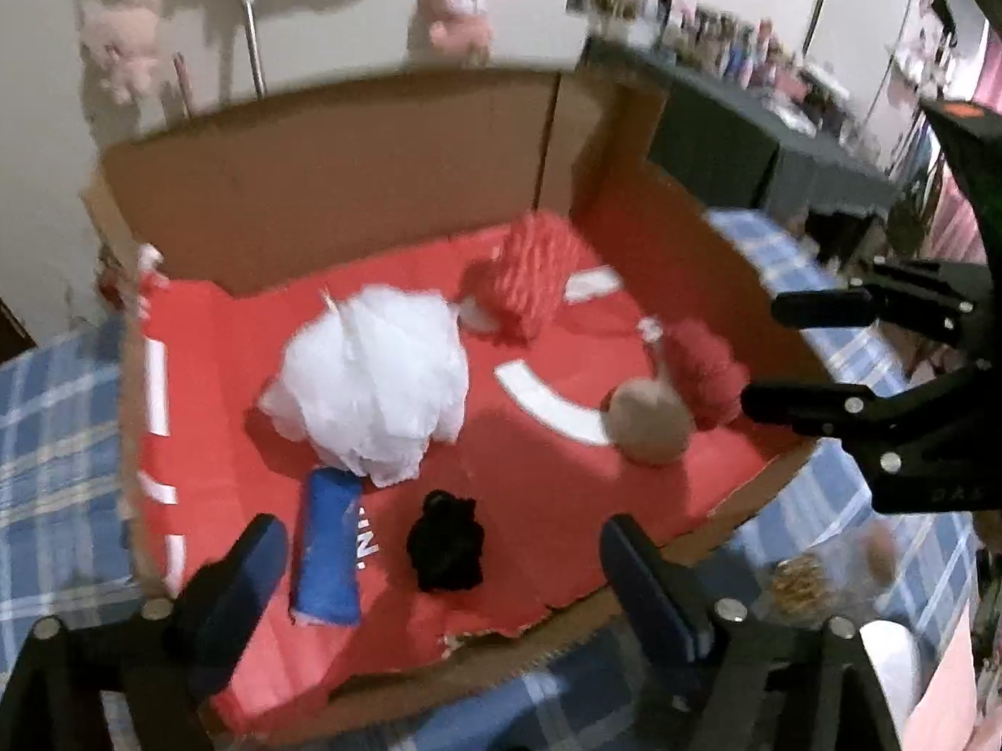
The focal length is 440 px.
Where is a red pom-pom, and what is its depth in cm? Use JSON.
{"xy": [705, 372], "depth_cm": 24.2}
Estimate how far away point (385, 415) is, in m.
0.187
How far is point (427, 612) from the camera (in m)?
0.189
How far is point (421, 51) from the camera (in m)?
0.857
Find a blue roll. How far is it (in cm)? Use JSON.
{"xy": [330, 549], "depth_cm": 18.7}
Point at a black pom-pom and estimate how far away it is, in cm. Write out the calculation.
Pixel: (447, 543)
Endpoints: (406, 541), (484, 541)
Span in the image = 484 − 406 = 78 px
Real span ≈ 3.5 cm
Depth = focal length × real span / span in the image = 440 × 3.5 / 78 = 19.7 cm
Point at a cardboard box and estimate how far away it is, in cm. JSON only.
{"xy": [326, 188], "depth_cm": 24.5}
